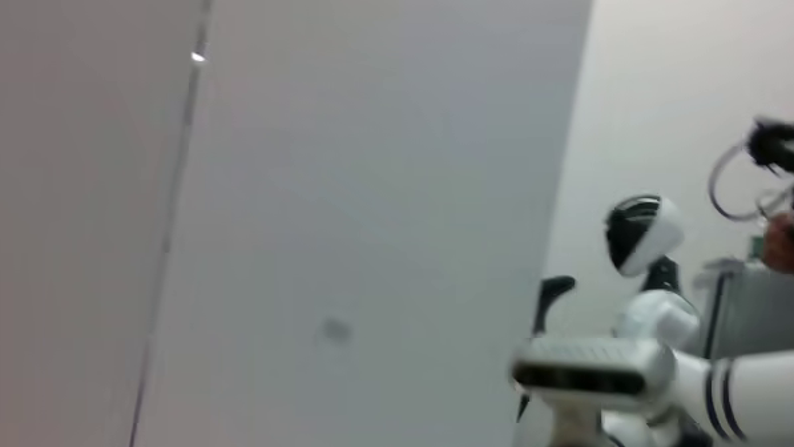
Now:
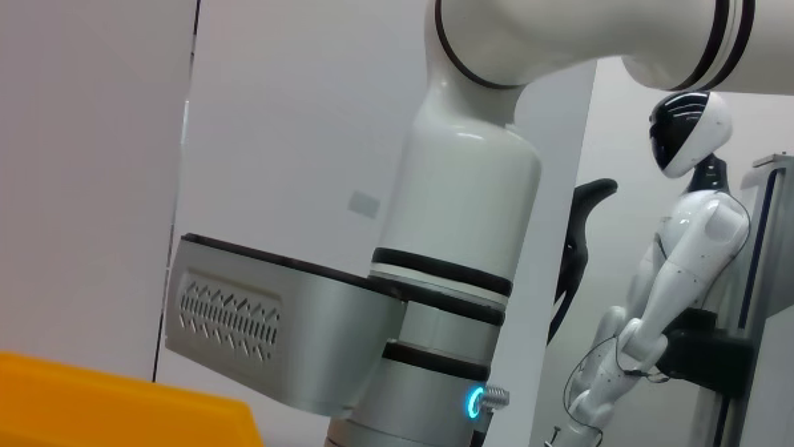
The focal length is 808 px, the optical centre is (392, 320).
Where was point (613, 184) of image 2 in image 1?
[572, 281]
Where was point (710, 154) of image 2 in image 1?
[663, 256]
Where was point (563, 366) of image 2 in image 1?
out of view
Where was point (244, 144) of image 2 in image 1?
[222, 272]
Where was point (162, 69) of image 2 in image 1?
[146, 204]
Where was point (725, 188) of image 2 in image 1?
[677, 288]
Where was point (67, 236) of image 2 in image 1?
[45, 358]
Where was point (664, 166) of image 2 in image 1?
[618, 266]
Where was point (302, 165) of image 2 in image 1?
[277, 293]
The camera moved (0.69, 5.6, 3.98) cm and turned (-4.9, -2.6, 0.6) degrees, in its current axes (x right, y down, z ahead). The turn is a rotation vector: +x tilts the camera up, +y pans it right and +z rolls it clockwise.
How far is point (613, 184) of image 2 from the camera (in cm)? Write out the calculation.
Match in image 1: (572, 281)
Lens distortion: small
With the camera's turn undone = (572, 281) rotated by (4.9, 2.6, -0.6) degrees = (612, 208)
Parallax in y = 208 - 184 = 24 px
Pixels from centre = 208 - 320 = -112 px
Depth = (focal length × move down - pixels from centre × move ahead) / parallax = (808 × 5.6 - (-112) × 3.98) / 24 = (4524.8 - (-445.76)) / 24 = 4970.56 / 24 = 207.1 cm
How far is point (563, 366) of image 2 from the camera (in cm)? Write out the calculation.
Match in image 1: out of view, so can't triangulate
Depth ≈ 256.0 cm
